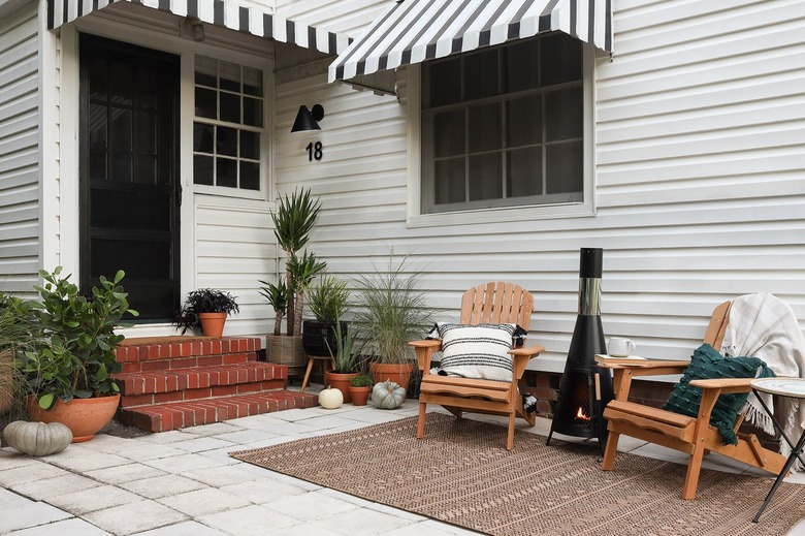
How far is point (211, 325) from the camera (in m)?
6.64
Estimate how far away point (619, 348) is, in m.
4.38
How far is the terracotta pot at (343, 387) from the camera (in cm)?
618.0
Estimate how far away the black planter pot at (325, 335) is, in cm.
632.4
